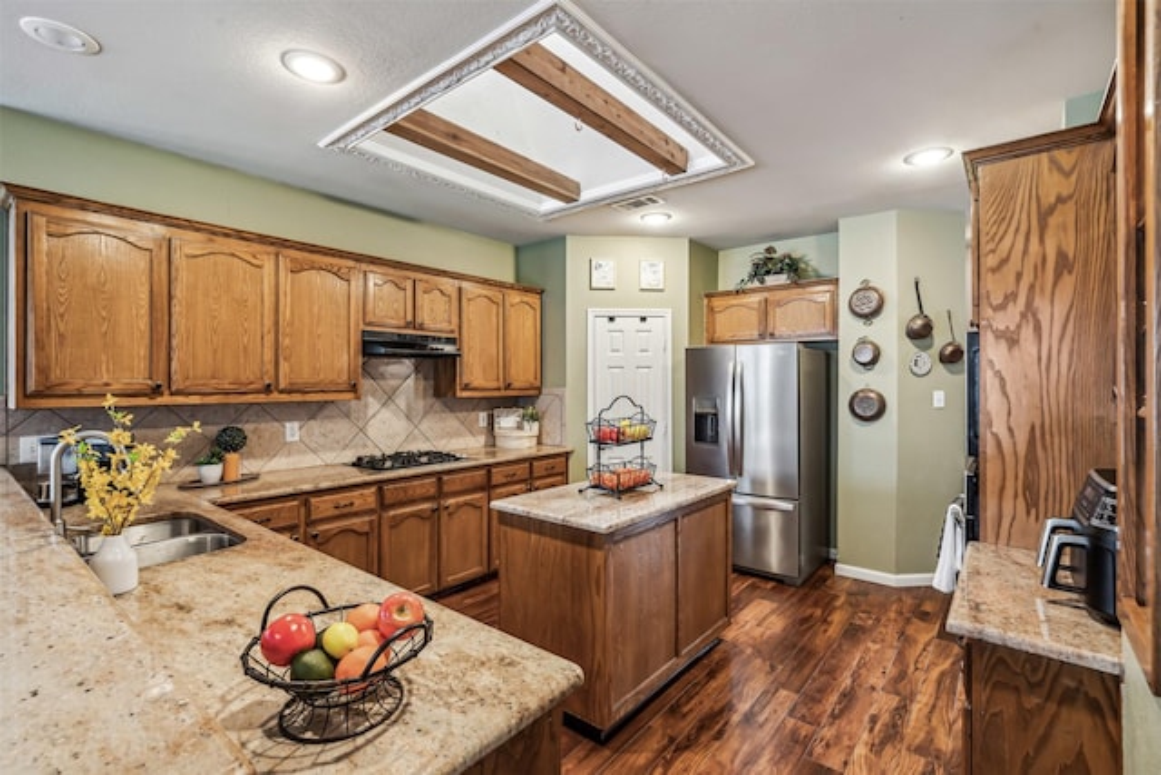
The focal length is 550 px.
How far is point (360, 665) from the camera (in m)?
0.834
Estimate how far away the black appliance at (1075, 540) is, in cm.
129.1
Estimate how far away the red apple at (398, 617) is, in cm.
93.0
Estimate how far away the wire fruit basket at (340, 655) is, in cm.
86.2
